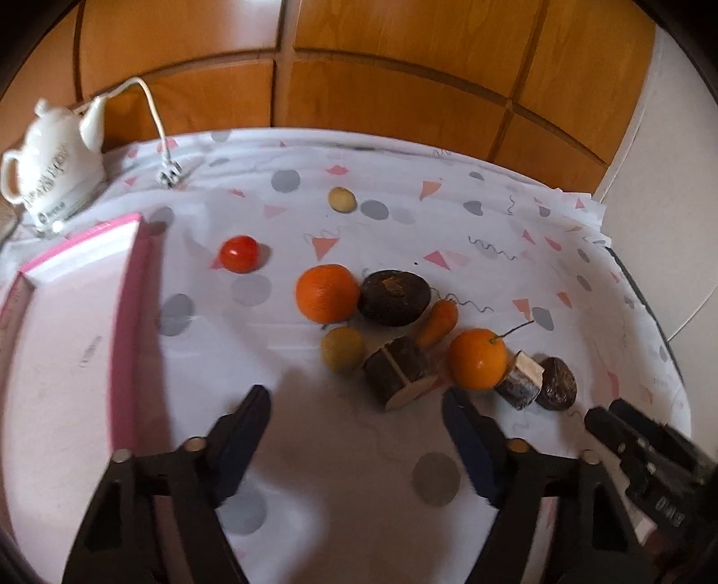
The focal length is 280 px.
(1) am i right that the surface at <433, 288> is further from camera than the surface at <176, 357>
Solution: Yep
(2) Depth of the surface at <392, 419> from the viewer? In inches, please. Digits only.
Solution: 5.6
(3) How far from the camera would you say the surface at <372, 480> is? In inches, please. Digits only.
Solution: 4.6
(4) Which of the surface at <225, 287> and the surface at <338, 359> is the camera farther from?
Solution: surface at <225, 287>
(5) If I'm looking through this camera, how far away is the surface at <567, 171>? In inches, please. Digits only.
Solution: 16.5
